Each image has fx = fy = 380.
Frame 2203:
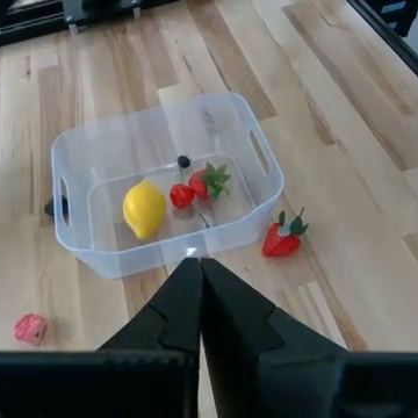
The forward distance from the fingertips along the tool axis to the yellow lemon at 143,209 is 24.1 centimetres.
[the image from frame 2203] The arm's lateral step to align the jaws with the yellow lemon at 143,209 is 3.8 centimetres left.
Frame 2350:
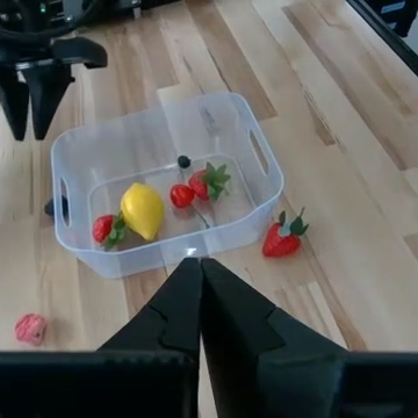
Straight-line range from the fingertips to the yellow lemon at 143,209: 25.5 centimetres.
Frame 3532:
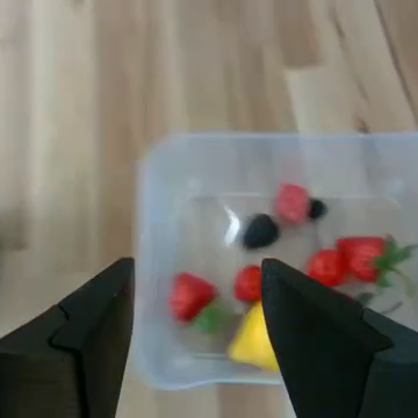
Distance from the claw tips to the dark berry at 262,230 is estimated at 15.3 centimetres.
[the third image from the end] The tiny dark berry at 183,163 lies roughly 31.3 centimetres from the fingertips.
